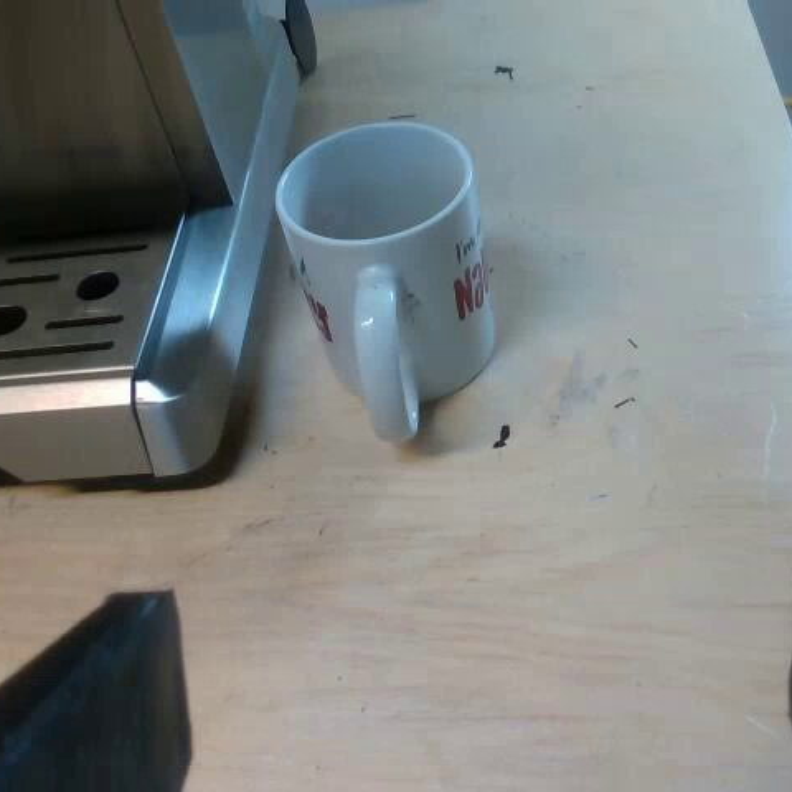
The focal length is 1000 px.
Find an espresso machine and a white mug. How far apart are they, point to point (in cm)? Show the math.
Espresso machine: pixel (108, 136), depth ≈ 45.2 cm
White mug: pixel (378, 202), depth ≈ 45.4 cm
Gap across the image ≈ 12.3 cm
Depth gap = 45.4 − 45.2 = 0.2 cm
Straight-line distance = √(gap across the image² + depth gap²) = √(12.3² + 0.2²) = 12.3 cm
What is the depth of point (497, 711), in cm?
35.3
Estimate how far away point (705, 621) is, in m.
0.366
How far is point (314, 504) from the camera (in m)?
0.424
